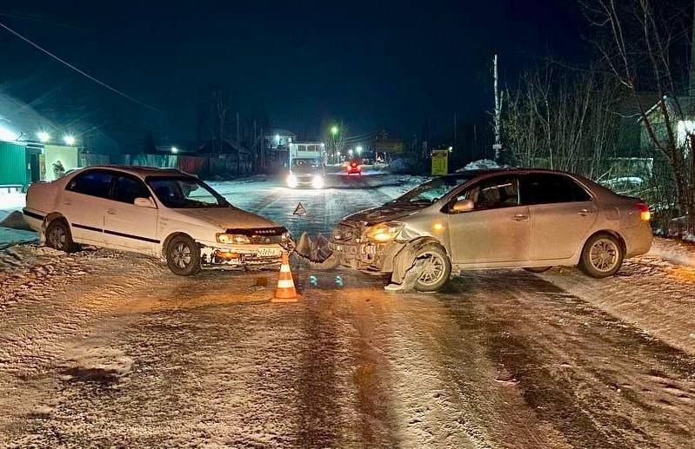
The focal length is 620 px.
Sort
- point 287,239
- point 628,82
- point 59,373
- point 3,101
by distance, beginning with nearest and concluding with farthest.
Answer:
point 59,373 → point 287,239 → point 628,82 → point 3,101

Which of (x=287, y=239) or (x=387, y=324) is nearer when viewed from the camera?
(x=387, y=324)

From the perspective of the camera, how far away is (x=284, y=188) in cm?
3881

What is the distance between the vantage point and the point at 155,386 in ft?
16.4

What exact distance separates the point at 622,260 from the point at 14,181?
28.7 metres

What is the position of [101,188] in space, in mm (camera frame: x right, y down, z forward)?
(-4097, -594, 10359)

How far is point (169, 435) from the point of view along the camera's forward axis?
412 centimetres

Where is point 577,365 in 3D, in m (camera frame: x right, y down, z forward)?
(2.04, 1.25, 5.52)

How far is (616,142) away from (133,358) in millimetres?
20743

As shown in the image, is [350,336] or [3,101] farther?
[3,101]

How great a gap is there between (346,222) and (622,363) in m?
4.48

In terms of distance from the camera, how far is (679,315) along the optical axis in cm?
711

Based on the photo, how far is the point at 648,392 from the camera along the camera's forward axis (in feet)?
16.0

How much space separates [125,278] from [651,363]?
7.08 m

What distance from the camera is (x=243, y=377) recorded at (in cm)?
517

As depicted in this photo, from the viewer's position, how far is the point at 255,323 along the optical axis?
6820 millimetres

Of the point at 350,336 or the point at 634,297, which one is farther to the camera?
the point at 634,297

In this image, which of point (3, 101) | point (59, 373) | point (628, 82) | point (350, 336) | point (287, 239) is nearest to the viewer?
point (59, 373)

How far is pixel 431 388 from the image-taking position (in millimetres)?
4941

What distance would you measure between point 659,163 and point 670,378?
32.1ft

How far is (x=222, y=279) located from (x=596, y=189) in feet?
18.7

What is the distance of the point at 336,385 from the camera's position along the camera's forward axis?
197 inches

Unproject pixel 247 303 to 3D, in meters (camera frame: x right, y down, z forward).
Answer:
(-1.25, 0.99, 7.77)
